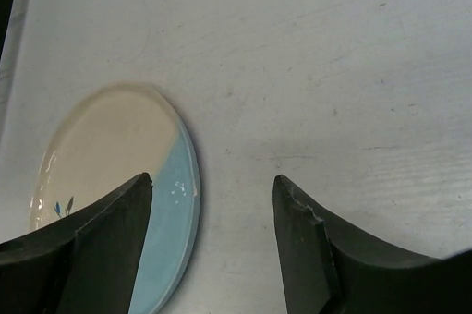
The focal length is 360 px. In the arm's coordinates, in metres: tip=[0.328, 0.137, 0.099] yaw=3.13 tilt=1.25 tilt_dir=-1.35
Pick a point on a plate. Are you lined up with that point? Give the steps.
Plate: at (122, 133)
Spot straight below the gripper: (297, 205)
Offset right in the image: about -0.159 m
Offset up in the image: about 0.071 m
Image right, in the arm's axes = (cos(yaw), sin(yaw)) = (cos(3.13), sin(3.13)) = (-1.000, 0.012)
Image up, in the arm's axes = (-sin(yaw), cos(yaw)) = (-0.012, -1.000)
Move = offset right * image right + offset up * image up = -0.159 * (-1.000, 0.012) + 0.071 * (-0.012, -1.000) = (0.158, -0.073) m
Goal = tip + move = (0.328, 0.137) + (0.158, -0.073) = (0.486, 0.064) m
Distance to move = sqrt(0.158^2 + (-0.073)^2) = 0.174 m
Lined up (within 0.02 m)? 0.174 >= 0.02, so no
